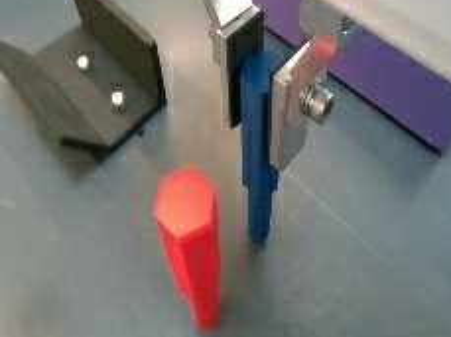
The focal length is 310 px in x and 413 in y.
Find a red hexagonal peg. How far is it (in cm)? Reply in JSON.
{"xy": [193, 237], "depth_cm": 10.6}
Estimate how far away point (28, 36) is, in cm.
29.8
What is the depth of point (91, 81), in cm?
26.6
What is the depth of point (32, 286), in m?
0.20
